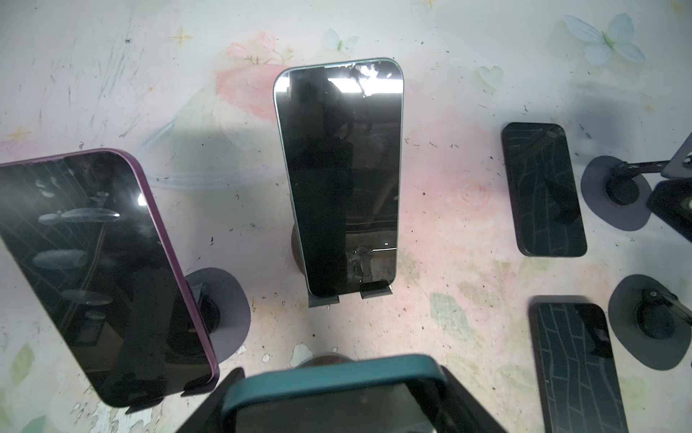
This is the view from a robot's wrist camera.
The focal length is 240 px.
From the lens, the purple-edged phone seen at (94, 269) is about 0.13 meters away.
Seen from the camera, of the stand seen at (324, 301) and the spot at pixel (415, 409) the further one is the stand seen at (324, 301).
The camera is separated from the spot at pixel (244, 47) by 0.30 meters.
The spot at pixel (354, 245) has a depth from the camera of 0.18 meters.
